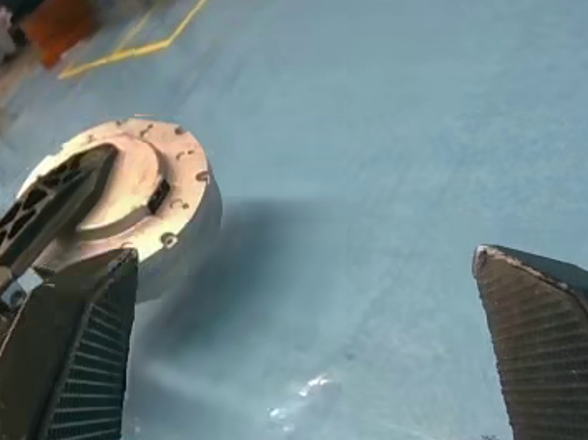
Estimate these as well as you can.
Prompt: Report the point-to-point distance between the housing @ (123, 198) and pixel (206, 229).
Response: 38 mm

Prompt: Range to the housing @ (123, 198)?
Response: 267 mm

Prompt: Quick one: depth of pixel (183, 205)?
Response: 269 mm

